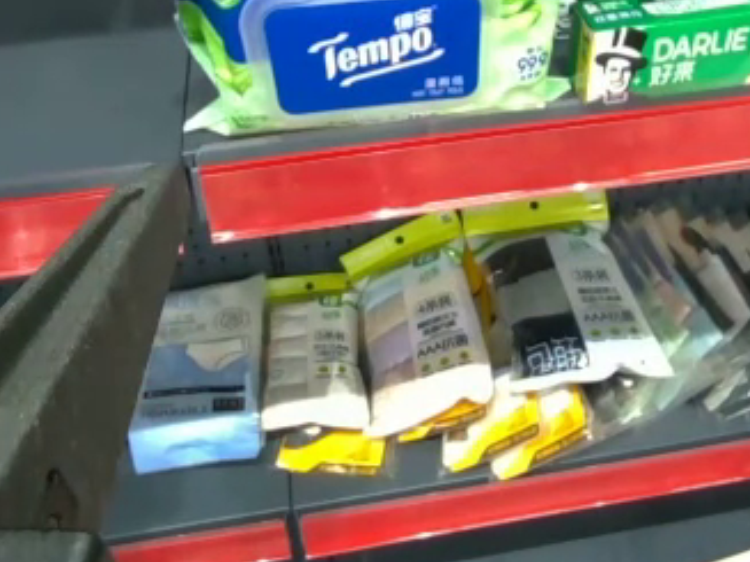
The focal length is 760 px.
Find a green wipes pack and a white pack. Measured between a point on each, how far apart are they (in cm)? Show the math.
Green wipes pack: pixel (368, 12), depth ≈ 27.3 cm
White pack: pixel (313, 372), depth ≈ 69.5 cm
Offset in the image plane ≈ 23.3 cm
Depth offset = 69.5 - 27.3 = 42.2 cm
Straight-line distance = √(offset in the image plane² + depth offset²) = √(23.3² + 42.2²) = 48.2 cm
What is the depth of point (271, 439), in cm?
66.3
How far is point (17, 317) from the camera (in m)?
0.090
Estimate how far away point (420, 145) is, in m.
0.302
